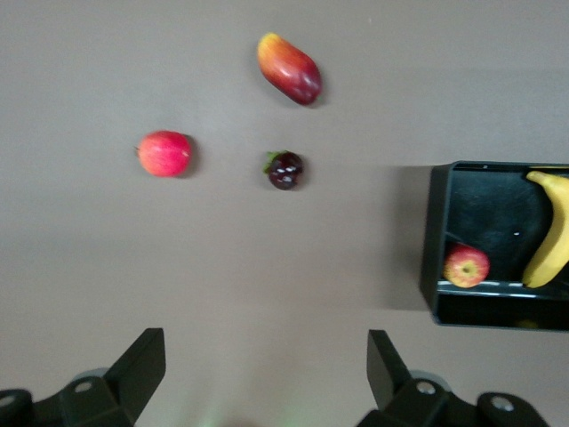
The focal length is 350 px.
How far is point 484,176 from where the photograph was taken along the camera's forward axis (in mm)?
560

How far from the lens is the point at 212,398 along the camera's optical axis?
0.67 m

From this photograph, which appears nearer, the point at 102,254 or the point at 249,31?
the point at 249,31

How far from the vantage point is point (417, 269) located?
23.51 inches

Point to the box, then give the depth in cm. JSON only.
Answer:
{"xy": [431, 230], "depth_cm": 53.9}

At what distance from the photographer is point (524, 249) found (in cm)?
57.6

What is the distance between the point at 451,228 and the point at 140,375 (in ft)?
1.85

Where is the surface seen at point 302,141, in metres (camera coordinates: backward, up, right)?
(-0.573, 0.125, 0.026)

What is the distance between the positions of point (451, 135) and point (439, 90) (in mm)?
74

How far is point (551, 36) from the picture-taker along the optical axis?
517 mm

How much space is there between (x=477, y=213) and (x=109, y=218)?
2.109 ft

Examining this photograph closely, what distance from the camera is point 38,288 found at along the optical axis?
659mm

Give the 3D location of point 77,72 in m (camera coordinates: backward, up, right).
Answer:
(-0.580, 0.246, -0.356)

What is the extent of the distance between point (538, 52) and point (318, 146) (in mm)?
360

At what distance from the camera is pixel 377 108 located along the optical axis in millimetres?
555

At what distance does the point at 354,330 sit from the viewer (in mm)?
626

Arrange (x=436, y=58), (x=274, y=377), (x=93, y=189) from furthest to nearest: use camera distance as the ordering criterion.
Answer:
1. (x=274, y=377)
2. (x=93, y=189)
3. (x=436, y=58)

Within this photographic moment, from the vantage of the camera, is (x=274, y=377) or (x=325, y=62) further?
(x=274, y=377)
